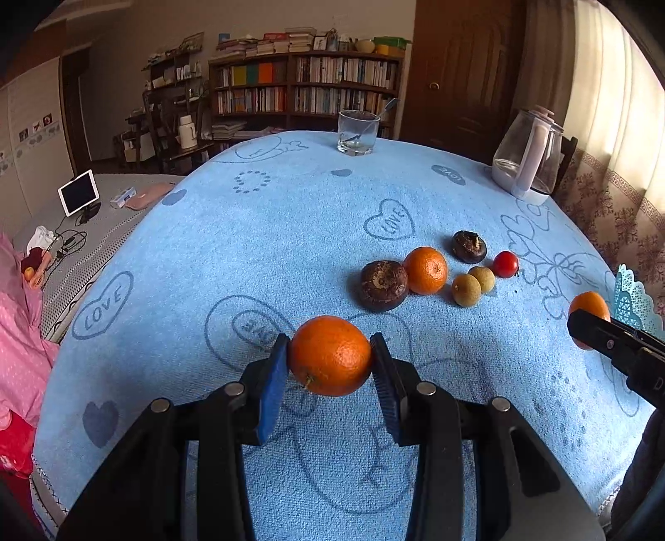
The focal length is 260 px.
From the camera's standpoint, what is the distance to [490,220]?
0.31 m

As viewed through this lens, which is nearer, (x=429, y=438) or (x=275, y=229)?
(x=429, y=438)

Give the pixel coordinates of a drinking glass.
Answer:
[358, 133]

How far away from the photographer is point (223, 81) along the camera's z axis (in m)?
1.68

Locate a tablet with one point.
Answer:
(79, 192)

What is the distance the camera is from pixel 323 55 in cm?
137.3

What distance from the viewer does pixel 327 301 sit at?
0.641ft

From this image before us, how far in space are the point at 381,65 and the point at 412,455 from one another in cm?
200.1

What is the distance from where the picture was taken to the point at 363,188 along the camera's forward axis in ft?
1.07

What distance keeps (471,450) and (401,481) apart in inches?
1.73

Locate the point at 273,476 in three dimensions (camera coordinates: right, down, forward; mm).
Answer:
(-30, 108, 103)

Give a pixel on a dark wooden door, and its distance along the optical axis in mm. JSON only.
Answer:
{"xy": [457, 71], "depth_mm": 1277}

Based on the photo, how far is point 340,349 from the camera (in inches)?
3.93

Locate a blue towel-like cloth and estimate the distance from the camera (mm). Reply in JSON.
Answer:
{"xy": [258, 233], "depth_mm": 244}

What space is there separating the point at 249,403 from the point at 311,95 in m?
2.10

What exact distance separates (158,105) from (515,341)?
2415mm

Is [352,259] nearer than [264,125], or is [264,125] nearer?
[352,259]

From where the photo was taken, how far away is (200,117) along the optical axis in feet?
5.76

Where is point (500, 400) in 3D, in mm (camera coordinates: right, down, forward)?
(54, 41, 61)

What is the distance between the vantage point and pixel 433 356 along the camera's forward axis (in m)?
0.17

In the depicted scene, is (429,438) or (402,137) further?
(402,137)
